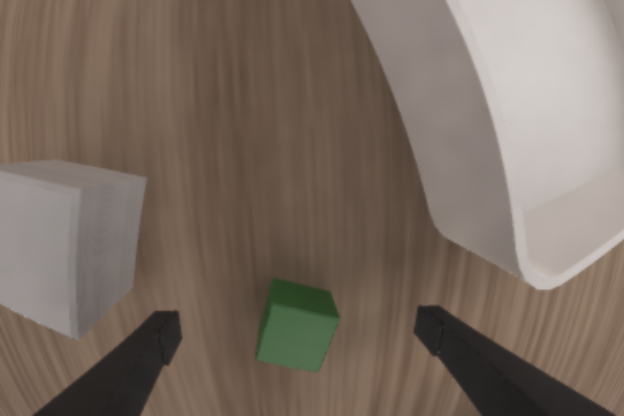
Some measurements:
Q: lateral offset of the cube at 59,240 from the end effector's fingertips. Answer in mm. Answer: 62mm left, approximately.
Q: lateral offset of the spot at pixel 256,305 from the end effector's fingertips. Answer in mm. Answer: 16mm left, approximately.
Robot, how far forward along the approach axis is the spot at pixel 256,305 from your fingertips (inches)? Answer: It's 0.5in.
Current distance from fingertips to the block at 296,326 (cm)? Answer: About 1.2cm.
